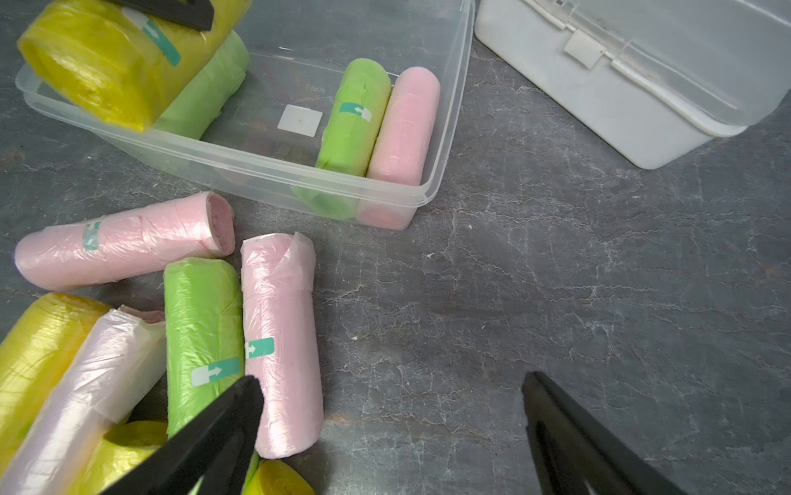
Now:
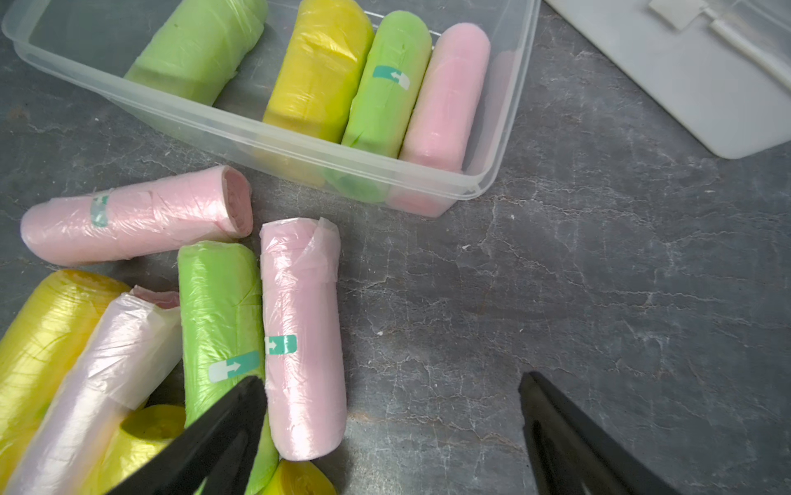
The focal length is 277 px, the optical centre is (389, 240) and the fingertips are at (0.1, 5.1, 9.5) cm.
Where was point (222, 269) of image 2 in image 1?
[205, 283]
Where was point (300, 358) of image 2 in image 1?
[277, 358]
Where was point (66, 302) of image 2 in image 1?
[56, 321]
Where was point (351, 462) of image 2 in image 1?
[329, 464]
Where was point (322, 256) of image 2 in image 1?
[298, 266]
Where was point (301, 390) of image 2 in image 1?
[278, 388]
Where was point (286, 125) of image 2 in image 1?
[265, 153]
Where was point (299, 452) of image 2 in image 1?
[277, 448]
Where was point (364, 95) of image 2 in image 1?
[333, 126]
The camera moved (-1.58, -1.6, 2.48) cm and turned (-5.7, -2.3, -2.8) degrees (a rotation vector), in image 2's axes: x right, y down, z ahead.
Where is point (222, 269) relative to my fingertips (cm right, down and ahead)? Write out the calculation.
In image 1: (205, 283)
Lens distortion: small, but non-square pixels can throw off triangulation
Depth by eye ≈ 18.2 cm
Right of the camera = (x - centre x) * depth / focal length = (222 - 389) * 18.2 / 277 = -11.0 cm
Down from the camera = (y - centre y) * depth / focal length = (269 - 240) * 18.2 / 277 = 1.9 cm
Offset = (right, down, depth) - fingertips = (-11.0, 1.9, 18.2) - (0.1, 5.1, 9.5) = (-11.1, -3.2, 8.7) cm
Between the fingers? no
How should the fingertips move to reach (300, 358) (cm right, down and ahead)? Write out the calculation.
In image 1: (277, 358)
Lens distortion: small
Corrected for the turn = (277, 358) rotated by (5.7, 2.3, 2.8) degrees = (289, 320)
Parallax in y = 320 - 358 = -38 px
Pixels from centre = 320 - 240 = 80 px
Depth = (focal length * move down - pixels from centre * move ahead) / parallax = (277 * (-1.6) - 80 * 2.48) / (-38) = (-443.2 - 198.4) / (-38) = -641.6 / (-38) = 16.9 cm
Right of the camera ≈ -5.4 cm
Down from the camera ≈ 6.7 cm
Offset = (right, down, depth) - fingertips = (-5.4, 6.7, 16.9) - (0.1, 5.1, 9.5) = (-5.5, 1.6, 7.4) cm
Between the fingers? no
